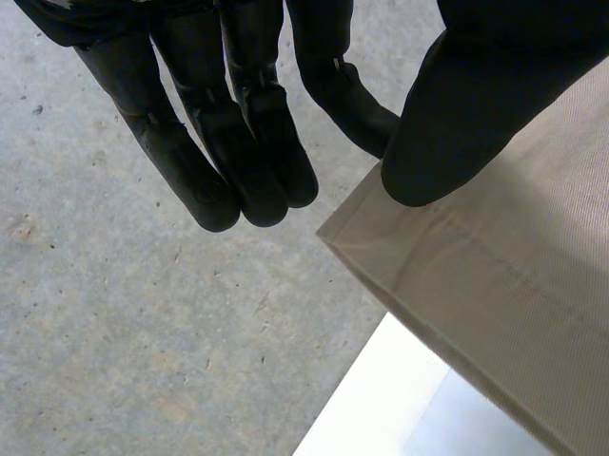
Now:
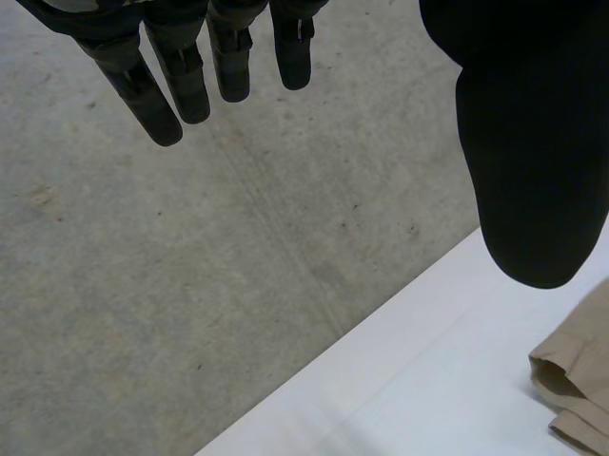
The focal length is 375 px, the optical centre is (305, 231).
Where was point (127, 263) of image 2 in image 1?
[143, 270]
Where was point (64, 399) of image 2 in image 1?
[128, 439]
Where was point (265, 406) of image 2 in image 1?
[352, 378]
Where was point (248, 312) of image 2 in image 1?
[296, 281]
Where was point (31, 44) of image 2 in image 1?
out of view
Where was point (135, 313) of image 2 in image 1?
[171, 322]
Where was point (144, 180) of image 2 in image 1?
[127, 172]
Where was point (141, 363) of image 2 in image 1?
[197, 375]
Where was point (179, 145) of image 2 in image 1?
hidden
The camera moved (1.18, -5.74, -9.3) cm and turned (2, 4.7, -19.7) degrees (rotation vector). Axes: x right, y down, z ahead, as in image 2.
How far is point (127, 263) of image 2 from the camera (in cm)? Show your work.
Match in image 1: (143, 270)
Lens distortion: small
Corrected for the turn = (143, 270) rotated by (-2, -4.7, 19.7) degrees = (99, 220)
Parallax in y = 220 - 263 = -43 px
Pixels from centre = 220 - 231 = -11 px
Depth = (focal length * move down - pixels from centre * move ahead) / parallax = (375 * (-5.74) - (-11) * (-9.3)) / (-43) = (-2152.5 - 102.3) / (-43) = -2254.8 / (-43) = 52.4 cm
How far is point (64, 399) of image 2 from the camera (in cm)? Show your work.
Match in image 1: (128, 439)
Lens distortion: small
Corrected for the turn = (128, 439) rotated by (-2, -4.7, 19.7) degrees = (18, 385)
Parallax in x = 18 - 64 = -46 px
Pixels from centre = 18 - 305 = -287 px
Depth = (focal length * move right - pixels from centre * move ahead) / parallax = (375 * 1.18 - (-287) * (-9.3)) / (-46) = (442.5 - 2669.1) / (-46) = -2226.6 / (-46) = 48.4 cm
